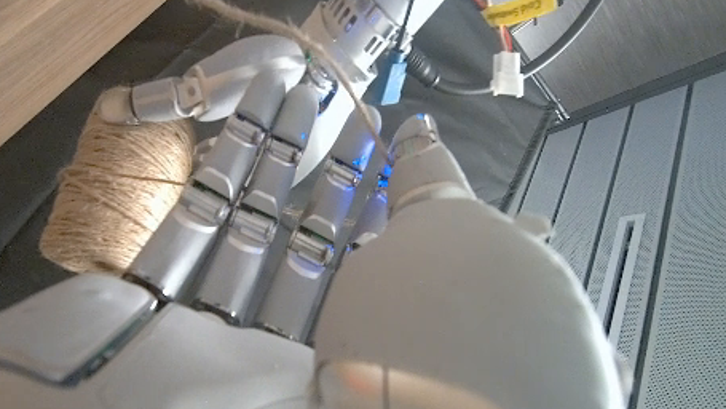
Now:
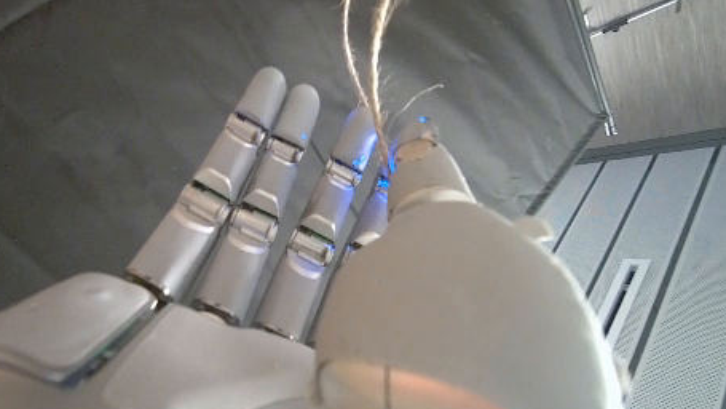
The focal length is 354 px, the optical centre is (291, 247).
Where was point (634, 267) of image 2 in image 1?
[631, 223]
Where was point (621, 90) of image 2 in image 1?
[582, 55]
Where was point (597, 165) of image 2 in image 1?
[579, 127]
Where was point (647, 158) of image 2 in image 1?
[624, 110]
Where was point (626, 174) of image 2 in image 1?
[608, 130]
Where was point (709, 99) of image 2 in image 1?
[668, 44]
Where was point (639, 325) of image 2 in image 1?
[644, 285]
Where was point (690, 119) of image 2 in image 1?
[655, 65]
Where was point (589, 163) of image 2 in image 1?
[571, 127]
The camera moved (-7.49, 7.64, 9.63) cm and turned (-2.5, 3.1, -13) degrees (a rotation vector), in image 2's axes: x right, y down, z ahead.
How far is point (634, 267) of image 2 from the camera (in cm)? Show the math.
In image 1: (631, 223)
Lens distortion: small
Corrected for the turn = (631, 223) rotated by (2.5, -3.1, 13) degrees = (594, 280)
Shift in x = 594 - 634 = -40 px
Pixels from centre = 594 - 291 = 303 px
Depth = (focal length · move right - pixels from centre · move ahead) / shift = (354 · (-7.49) - 303 · 9.63) / (-40) = (-2651.46 - 2917.89) / (-40) = -5569.35 / (-40) = 139.2 cm
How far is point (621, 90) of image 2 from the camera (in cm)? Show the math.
In image 1: (582, 55)
Lens distortion: small, but non-square pixels can throw off triangulation
Depth ≈ 174.7 cm
